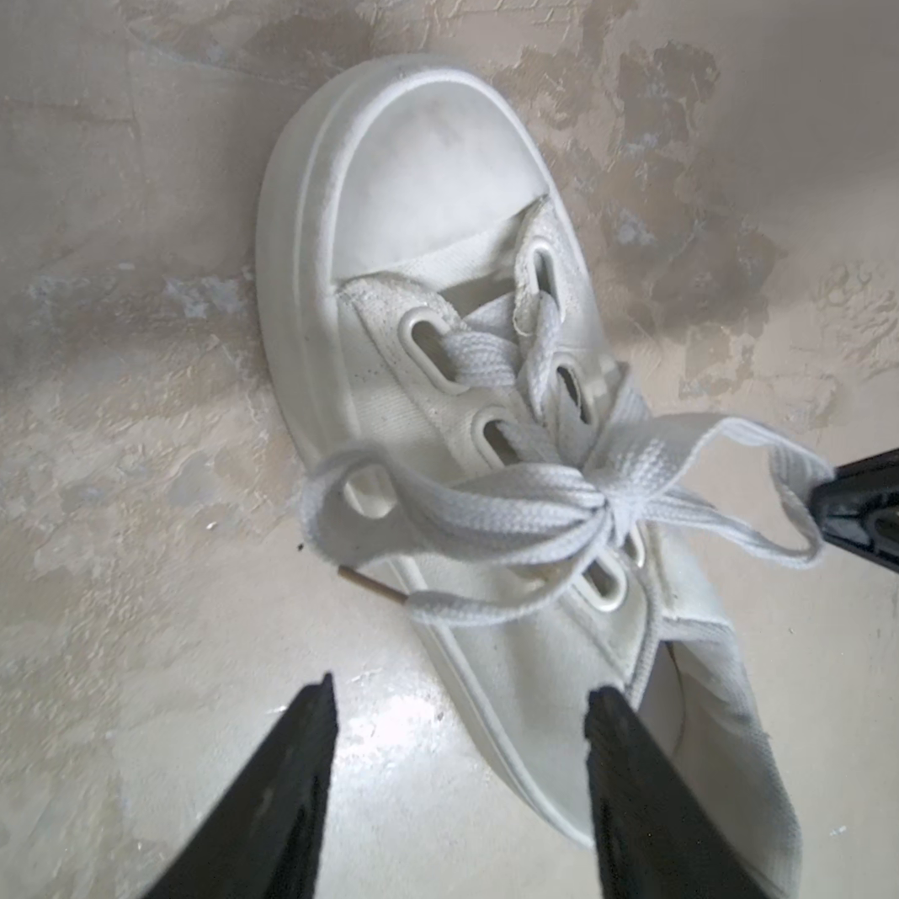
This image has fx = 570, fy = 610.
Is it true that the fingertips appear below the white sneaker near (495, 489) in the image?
yes

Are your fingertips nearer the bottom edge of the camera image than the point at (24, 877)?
no

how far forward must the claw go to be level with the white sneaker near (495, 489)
37 millimeters

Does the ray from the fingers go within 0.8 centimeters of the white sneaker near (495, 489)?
no

